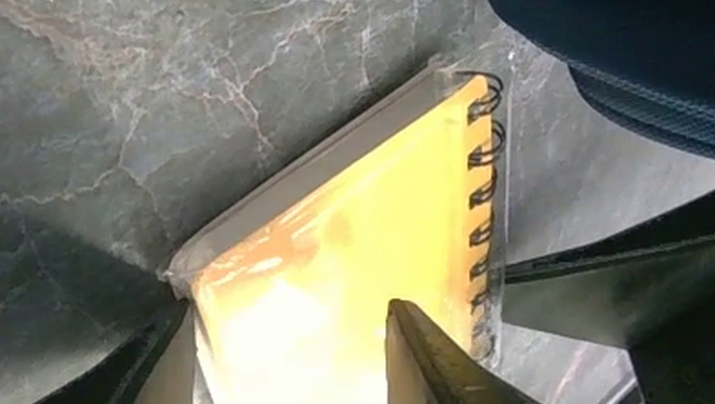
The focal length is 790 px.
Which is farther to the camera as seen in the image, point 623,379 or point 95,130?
point 623,379

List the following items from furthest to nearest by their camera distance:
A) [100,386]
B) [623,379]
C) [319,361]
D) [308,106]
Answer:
[623,379] → [319,361] → [308,106] → [100,386]

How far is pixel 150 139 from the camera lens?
0.124m

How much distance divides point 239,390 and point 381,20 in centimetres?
8.0

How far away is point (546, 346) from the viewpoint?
1.107ft

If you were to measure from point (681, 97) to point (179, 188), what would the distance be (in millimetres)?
81

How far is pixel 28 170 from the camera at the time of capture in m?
0.109

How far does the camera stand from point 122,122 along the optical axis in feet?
0.390

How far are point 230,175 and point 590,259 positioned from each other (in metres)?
0.124

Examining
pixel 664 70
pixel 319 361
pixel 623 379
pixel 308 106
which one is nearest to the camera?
pixel 664 70

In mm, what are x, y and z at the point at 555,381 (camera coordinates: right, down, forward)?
(92, 84, 376)

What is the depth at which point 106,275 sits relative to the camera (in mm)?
130

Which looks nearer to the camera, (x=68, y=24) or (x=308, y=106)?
(x=68, y=24)

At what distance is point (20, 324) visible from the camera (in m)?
0.120

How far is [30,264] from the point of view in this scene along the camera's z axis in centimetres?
11.7

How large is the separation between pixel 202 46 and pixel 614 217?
0.794 feet

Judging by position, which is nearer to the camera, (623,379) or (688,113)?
(688,113)

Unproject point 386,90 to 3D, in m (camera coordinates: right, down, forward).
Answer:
(0.006, -0.024, 0.168)

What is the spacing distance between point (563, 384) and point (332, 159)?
274mm

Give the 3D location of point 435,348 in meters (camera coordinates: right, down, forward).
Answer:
(0.011, 0.021, 0.114)

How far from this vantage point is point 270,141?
0.147 meters

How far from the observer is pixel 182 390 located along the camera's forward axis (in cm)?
13.1
